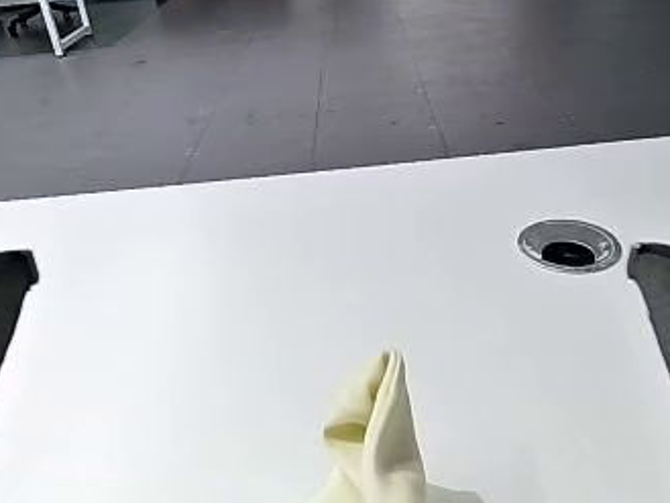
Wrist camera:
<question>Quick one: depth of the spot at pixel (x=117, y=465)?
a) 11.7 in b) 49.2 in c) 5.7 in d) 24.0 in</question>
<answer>a) 11.7 in</answer>
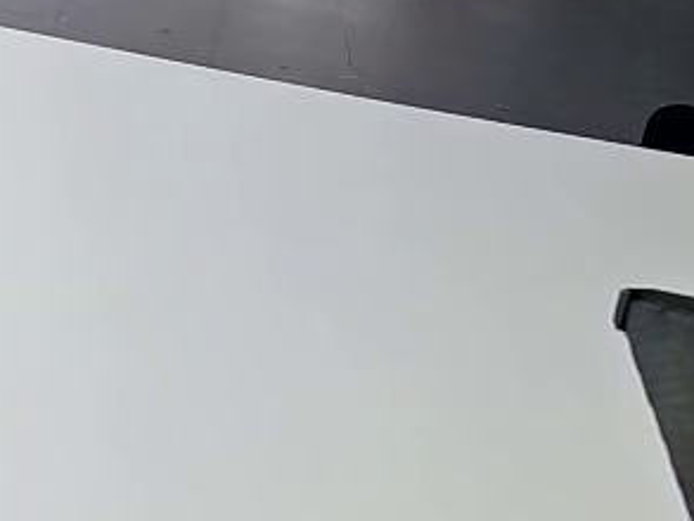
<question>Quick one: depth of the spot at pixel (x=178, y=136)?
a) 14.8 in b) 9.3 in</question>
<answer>a) 14.8 in</answer>
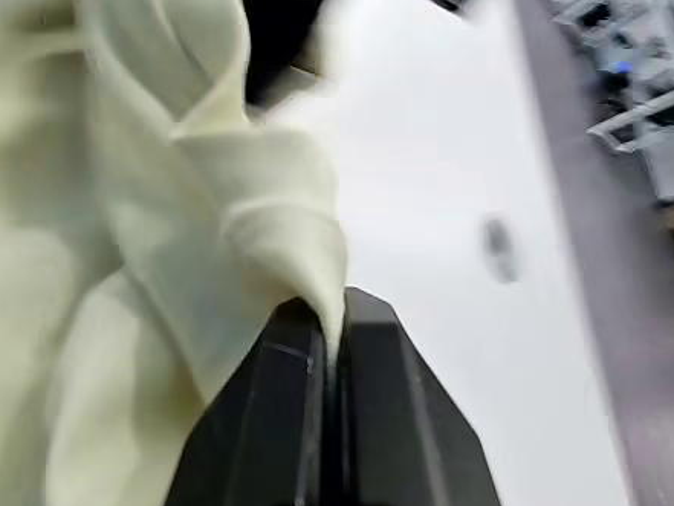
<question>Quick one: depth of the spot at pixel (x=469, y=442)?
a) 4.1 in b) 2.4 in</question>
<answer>b) 2.4 in</answer>
